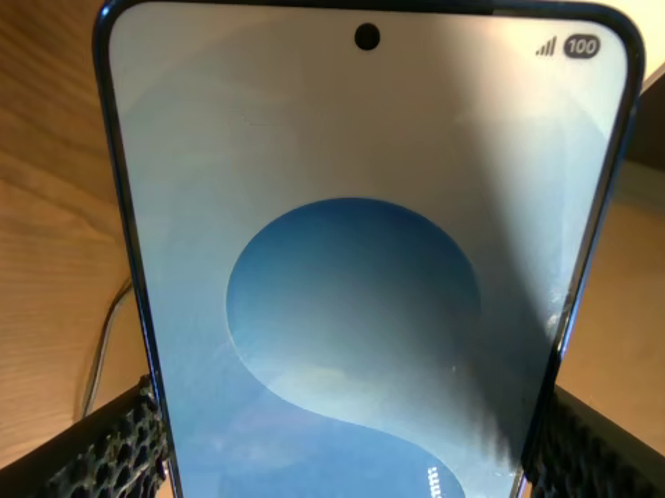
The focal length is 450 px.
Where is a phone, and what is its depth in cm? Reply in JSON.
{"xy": [367, 144], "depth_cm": 6.7}
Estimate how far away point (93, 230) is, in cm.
29.8
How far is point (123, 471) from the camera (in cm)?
7.7
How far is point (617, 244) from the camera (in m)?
0.826
